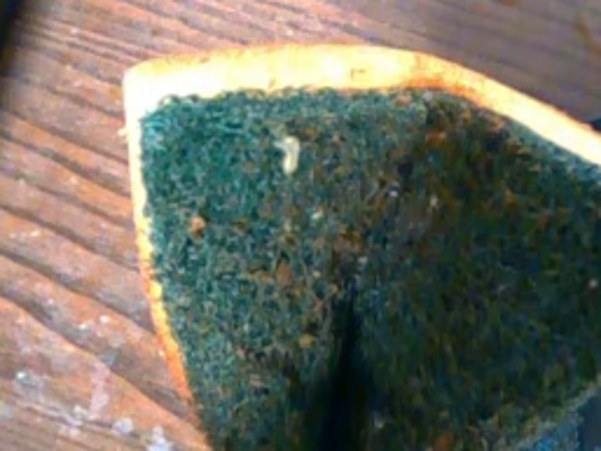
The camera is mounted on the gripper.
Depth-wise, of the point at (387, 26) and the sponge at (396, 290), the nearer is the sponge at (396, 290).
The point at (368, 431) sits 3.0 in from the camera.
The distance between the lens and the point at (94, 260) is 9.1 in.
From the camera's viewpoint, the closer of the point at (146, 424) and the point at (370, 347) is the point at (370, 347).
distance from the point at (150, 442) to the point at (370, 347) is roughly 6.3 in
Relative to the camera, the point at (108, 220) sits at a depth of 9.1 in.
